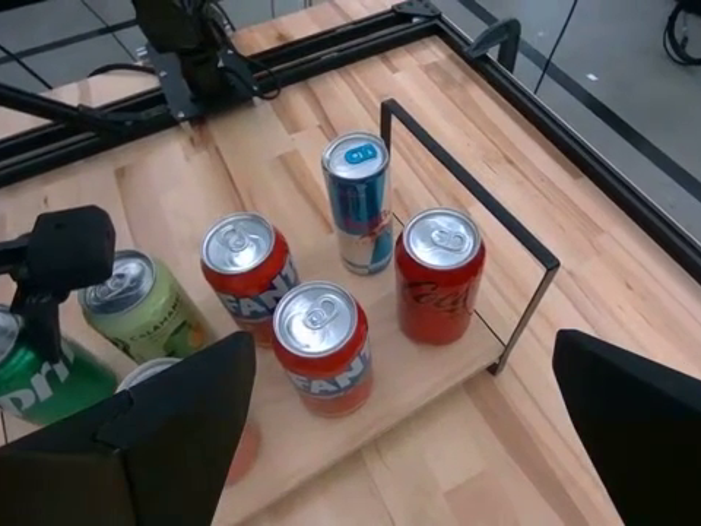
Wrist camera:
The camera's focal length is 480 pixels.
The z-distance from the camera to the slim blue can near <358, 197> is 37.4 cm.
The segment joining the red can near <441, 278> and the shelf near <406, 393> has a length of 12.4 cm.
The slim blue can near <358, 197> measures 4.7 cm across.
